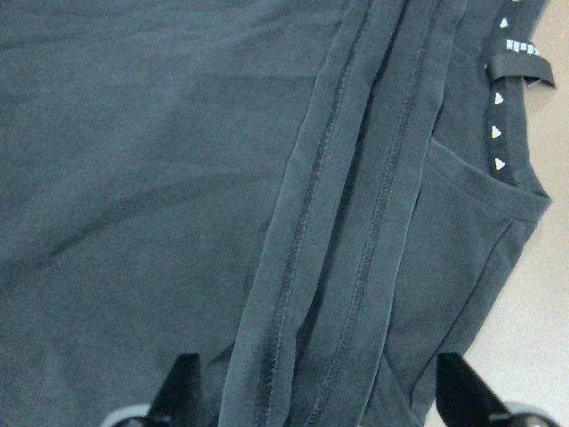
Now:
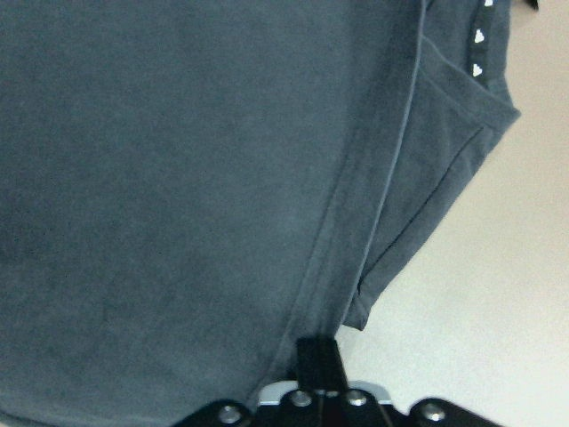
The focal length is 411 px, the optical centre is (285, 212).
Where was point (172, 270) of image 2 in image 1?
out of view
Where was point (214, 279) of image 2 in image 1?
out of view
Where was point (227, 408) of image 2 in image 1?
on the gripper
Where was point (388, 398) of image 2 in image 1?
on the gripper
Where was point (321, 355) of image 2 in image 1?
on the gripper
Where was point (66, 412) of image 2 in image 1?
out of view
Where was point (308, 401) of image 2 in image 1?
on the gripper
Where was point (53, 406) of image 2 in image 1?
out of view
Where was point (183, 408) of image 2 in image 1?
out of view
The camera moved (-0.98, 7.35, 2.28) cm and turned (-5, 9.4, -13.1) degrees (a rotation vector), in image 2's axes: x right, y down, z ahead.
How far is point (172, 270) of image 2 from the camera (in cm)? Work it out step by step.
Same point in image 1: out of view, so can't triangulate
Depth by eye ≈ 18.3 cm
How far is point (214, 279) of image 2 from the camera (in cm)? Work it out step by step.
Same point in image 1: out of view, so can't triangulate
Depth by eye ≈ 18.5 cm
